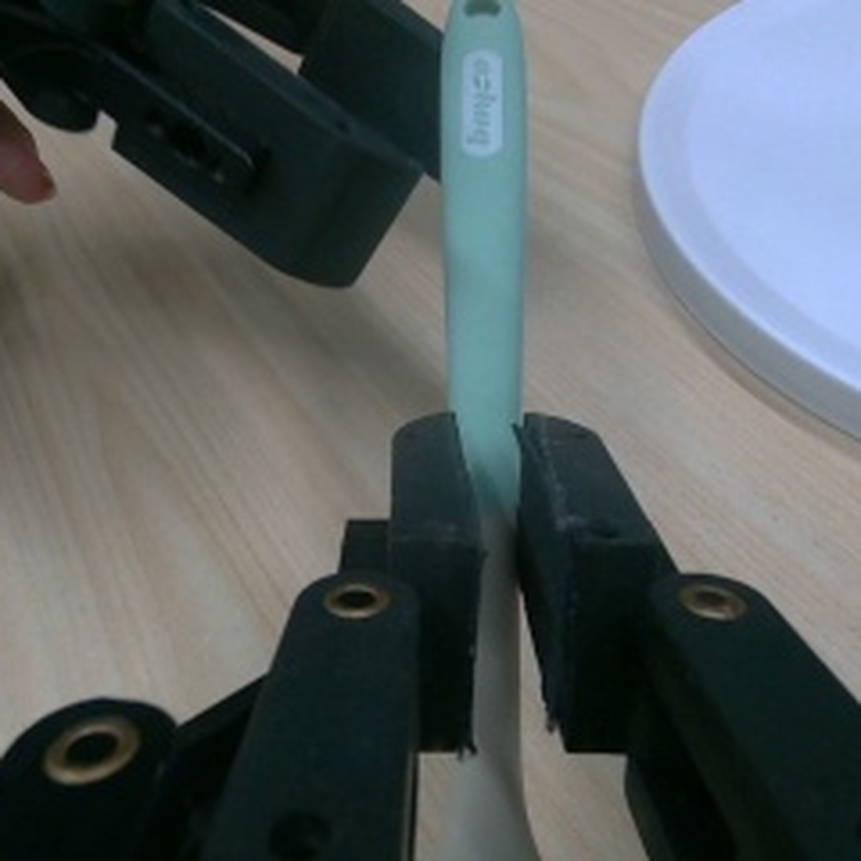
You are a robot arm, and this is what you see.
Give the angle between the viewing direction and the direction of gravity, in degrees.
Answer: 36°
